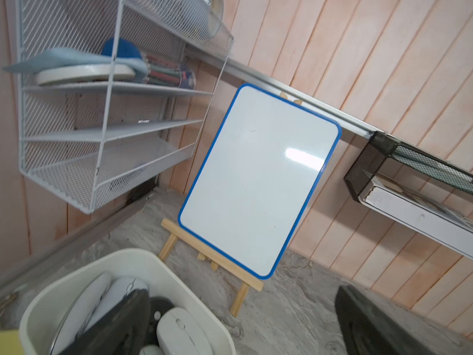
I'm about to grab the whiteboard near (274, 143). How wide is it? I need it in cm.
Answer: 20.2 centimeters.
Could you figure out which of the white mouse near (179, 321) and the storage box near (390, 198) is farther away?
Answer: The storage box.
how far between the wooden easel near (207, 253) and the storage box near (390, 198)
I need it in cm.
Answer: 34.5 centimeters.
